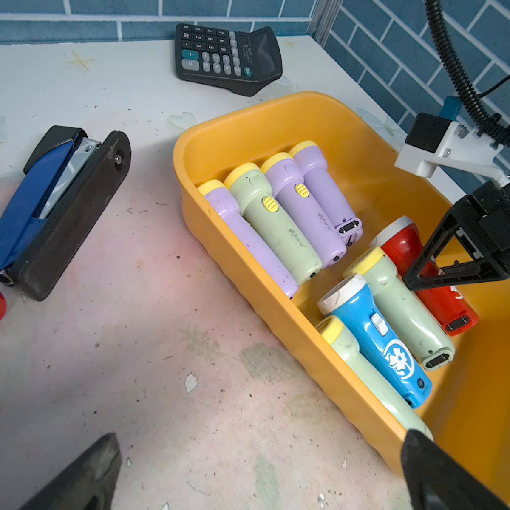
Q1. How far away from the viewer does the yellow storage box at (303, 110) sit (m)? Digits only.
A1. 0.326

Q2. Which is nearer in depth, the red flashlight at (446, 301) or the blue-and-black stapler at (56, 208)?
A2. blue-and-black stapler

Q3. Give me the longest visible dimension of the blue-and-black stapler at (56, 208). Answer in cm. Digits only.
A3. 13.6

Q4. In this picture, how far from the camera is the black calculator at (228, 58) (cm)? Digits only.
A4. 40.2

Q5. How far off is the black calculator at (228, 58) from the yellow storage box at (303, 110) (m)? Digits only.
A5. 0.162

